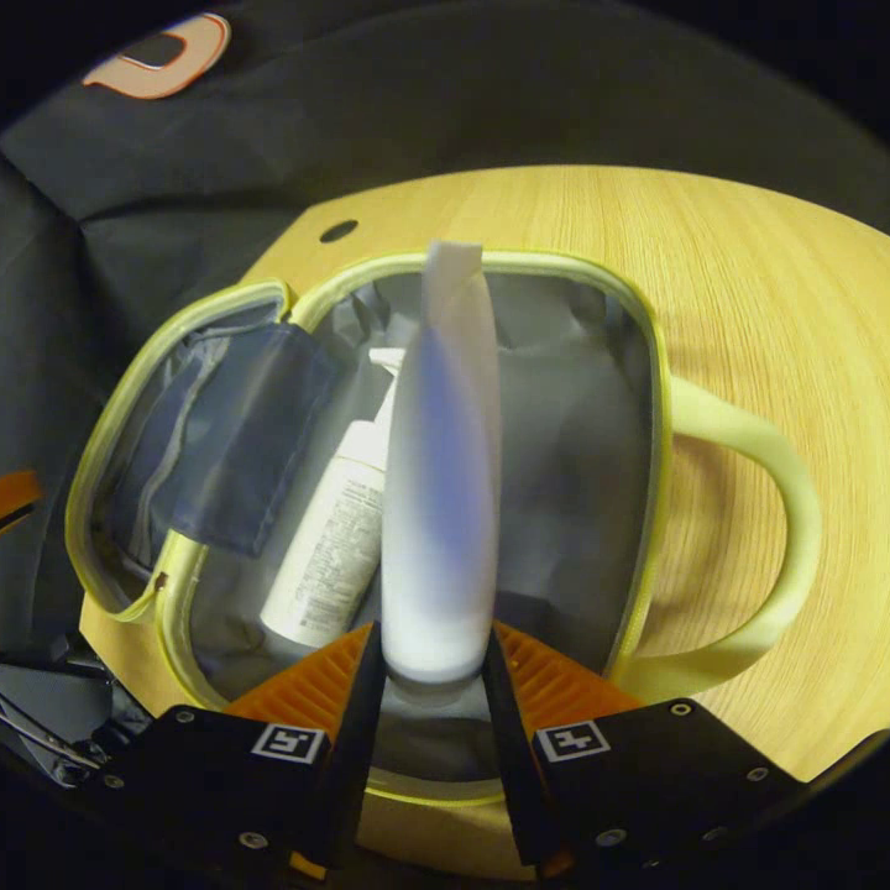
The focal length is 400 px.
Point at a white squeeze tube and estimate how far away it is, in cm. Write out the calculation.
Location: (440, 496)
Endpoints: (389, 462), (499, 466)
Size in the image = √((499 − 389)² + (466 − 462)²) = 110 px
True size ≈ 2.7 cm
Depth = focal length × true size / size in the image = 400 × 2.7 / 110 = 9.8 cm
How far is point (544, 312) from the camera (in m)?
0.218
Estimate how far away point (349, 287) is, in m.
0.243
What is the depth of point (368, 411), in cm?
26.0
